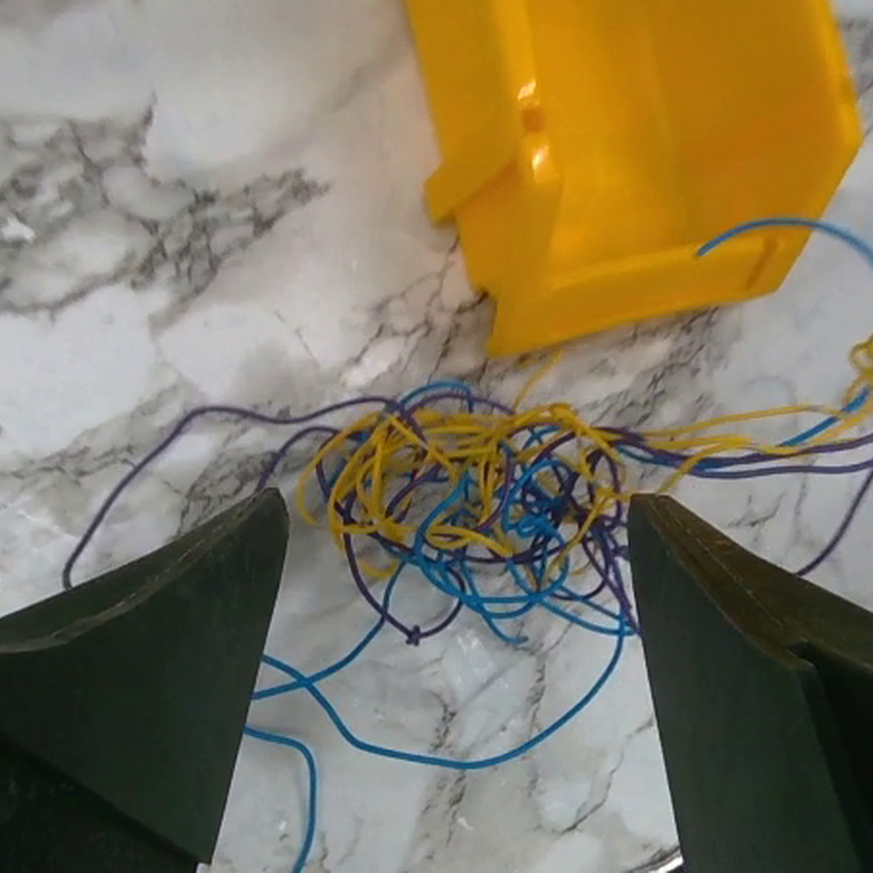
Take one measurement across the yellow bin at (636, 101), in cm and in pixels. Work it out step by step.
True size: about 13.1 cm
Edge pixels: (442, 151), (845, 58)
Size in pixels = sqrt((845 - 442)^2 + (151 - 58)^2) = 414 px
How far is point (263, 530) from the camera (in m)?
0.134
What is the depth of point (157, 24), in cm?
23.6
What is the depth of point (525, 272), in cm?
21.3
